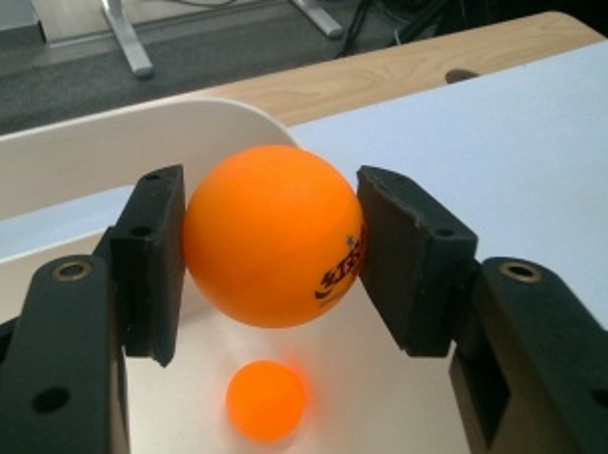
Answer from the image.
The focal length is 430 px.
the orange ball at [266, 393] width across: 4 cm.
